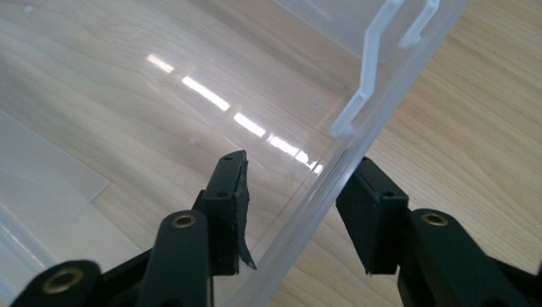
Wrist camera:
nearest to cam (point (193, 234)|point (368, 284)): Point (193, 234).
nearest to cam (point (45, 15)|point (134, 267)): Point (134, 267).
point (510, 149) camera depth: 211 millimetres.
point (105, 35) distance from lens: 213 millimetres.
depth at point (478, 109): 221 millimetres.
